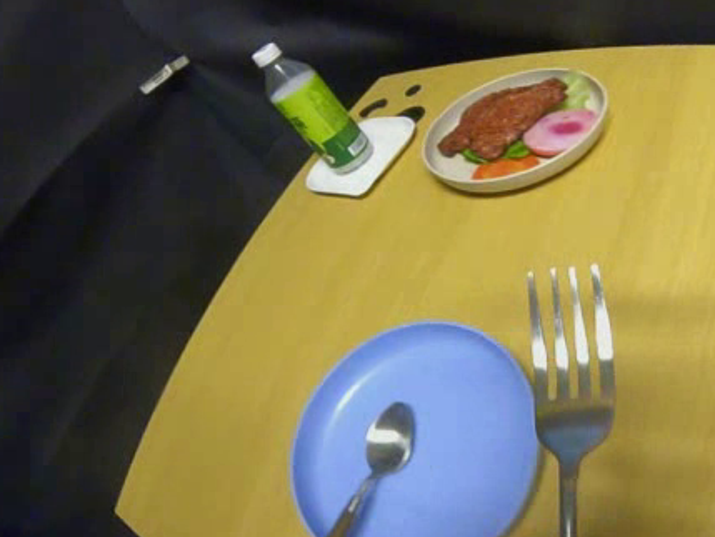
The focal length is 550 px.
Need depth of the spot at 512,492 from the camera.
~11.7 inches.
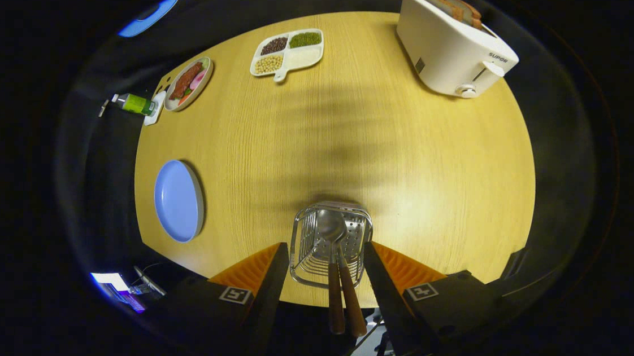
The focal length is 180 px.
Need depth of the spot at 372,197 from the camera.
~9.4 inches.
